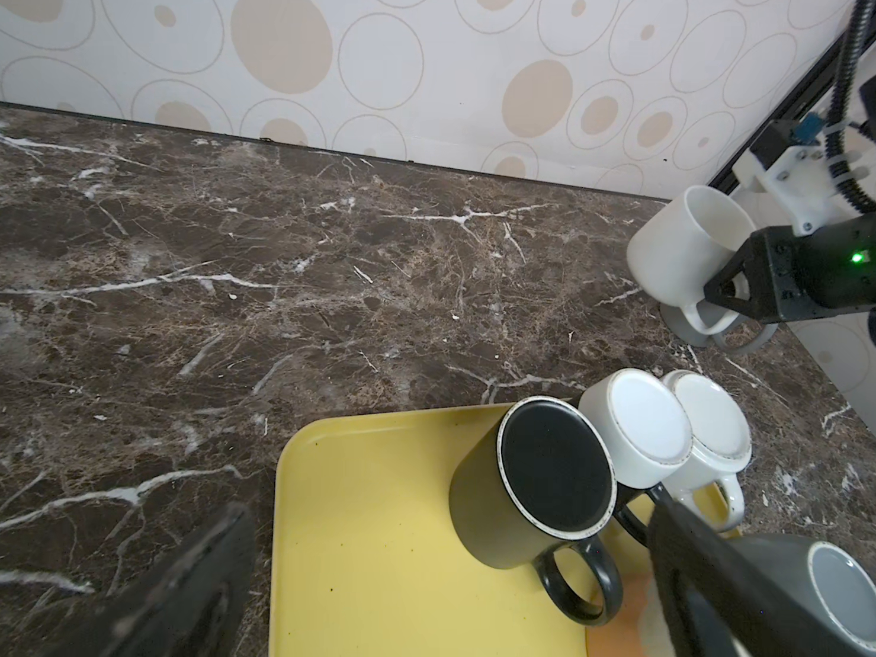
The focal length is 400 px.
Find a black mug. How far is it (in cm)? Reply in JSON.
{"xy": [535, 480], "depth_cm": 23.0}
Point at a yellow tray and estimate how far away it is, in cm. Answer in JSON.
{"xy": [381, 586], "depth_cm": 25.8}
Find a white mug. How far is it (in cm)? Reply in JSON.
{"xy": [685, 243], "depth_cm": 37.5}
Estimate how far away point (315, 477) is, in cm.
28.2
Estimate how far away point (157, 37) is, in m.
0.417
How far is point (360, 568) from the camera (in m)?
0.261
